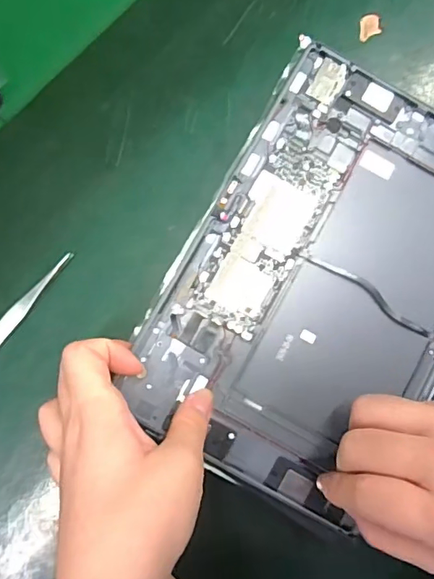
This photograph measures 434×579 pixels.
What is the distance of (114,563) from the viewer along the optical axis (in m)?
0.198

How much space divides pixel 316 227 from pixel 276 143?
2.24 inches

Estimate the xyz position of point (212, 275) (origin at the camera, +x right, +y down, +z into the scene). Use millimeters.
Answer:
(-2, -8, 287)

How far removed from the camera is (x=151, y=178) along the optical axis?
0.316 m

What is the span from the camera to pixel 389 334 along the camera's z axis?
290 millimetres

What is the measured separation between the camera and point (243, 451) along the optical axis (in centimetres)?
27.7

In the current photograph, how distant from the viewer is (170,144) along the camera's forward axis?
317mm

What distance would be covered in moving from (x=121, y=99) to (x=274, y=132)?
10.1 centimetres

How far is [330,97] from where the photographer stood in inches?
11.84

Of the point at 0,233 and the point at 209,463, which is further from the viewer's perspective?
the point at 0,233

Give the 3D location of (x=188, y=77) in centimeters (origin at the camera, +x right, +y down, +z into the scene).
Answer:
(-1.8, -13.7, 32.1)

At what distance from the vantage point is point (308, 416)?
11.08 inches

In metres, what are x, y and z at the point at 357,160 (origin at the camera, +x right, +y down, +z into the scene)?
(0.088, -0.081, 0.301)

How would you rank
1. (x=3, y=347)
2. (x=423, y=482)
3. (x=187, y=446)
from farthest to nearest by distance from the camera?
(x=3, y=347)
(x=187, y=446)
(x=423, y=482)

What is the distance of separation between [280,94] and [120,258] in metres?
0.142

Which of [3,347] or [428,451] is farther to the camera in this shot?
[3,347]

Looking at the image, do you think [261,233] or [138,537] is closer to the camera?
[138,537]

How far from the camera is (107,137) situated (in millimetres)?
315

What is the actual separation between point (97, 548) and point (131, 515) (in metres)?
0.017

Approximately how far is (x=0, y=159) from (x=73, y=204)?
51 mm

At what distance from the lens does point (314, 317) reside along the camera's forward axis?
11.40 inches

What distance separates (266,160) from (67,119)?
0.128 m

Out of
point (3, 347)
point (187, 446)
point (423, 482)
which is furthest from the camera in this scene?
point (3, 347)
